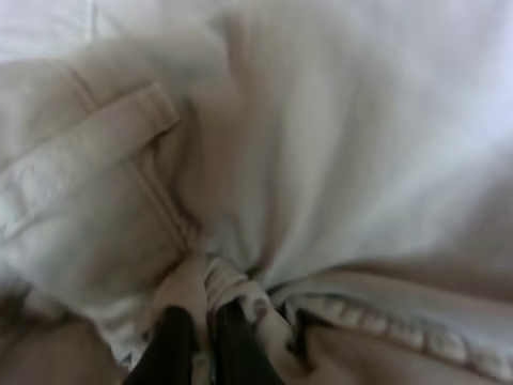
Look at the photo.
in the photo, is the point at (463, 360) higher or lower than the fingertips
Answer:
In the photo, the point at (463, 360) appears lower than the fingertips.
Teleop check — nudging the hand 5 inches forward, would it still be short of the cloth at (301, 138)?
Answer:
no
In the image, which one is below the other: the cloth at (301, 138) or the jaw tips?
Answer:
In the image, the jaw tips are below the cloth at (301, 138).
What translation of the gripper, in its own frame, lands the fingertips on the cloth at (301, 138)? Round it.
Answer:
The fingertips will meet the cloth at (301, 138) after a gripper-frame move of 4 centimeters to the right, 3 centimeters up and 6 centimeters forward.
